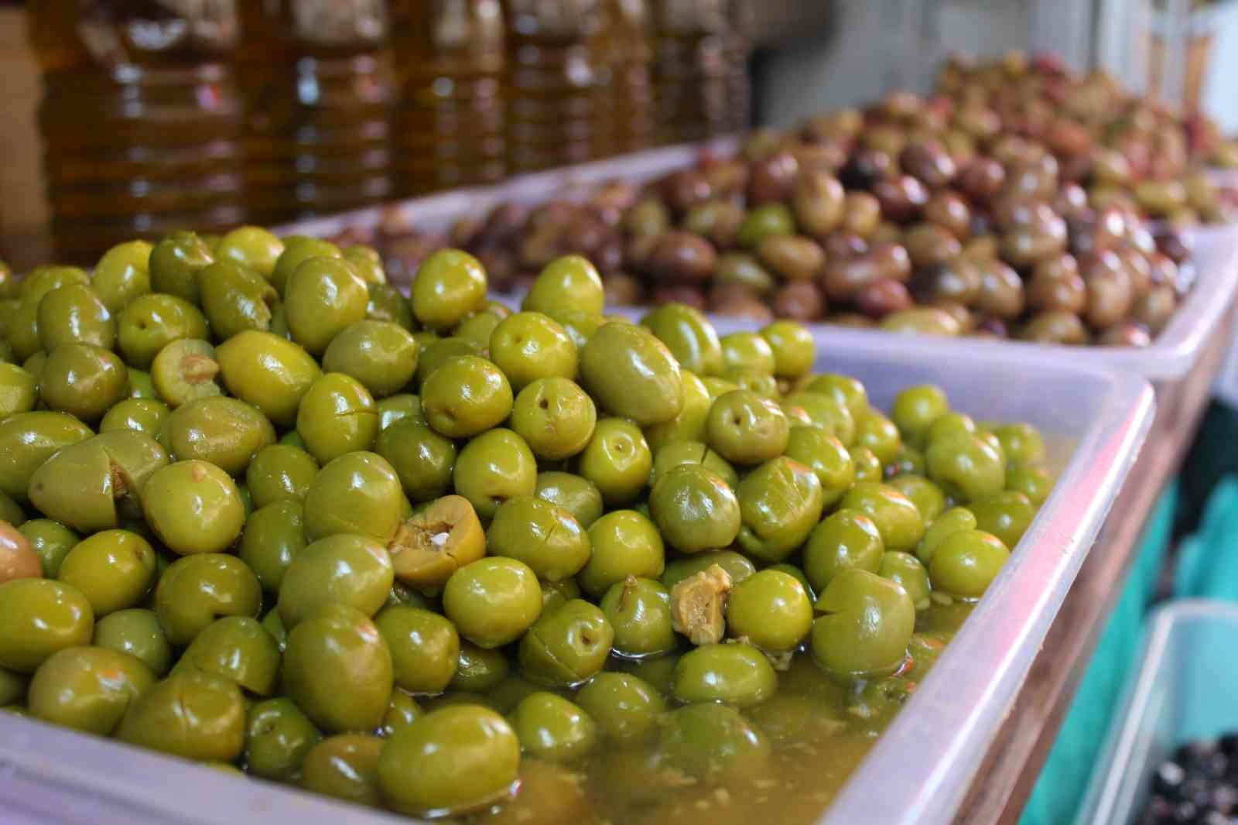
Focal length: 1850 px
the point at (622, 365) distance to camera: 36.4 cm
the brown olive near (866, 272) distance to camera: 53.5 cm
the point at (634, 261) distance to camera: 56.5 cm
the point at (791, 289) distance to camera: 53.6 cm
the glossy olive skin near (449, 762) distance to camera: 29.5 cm
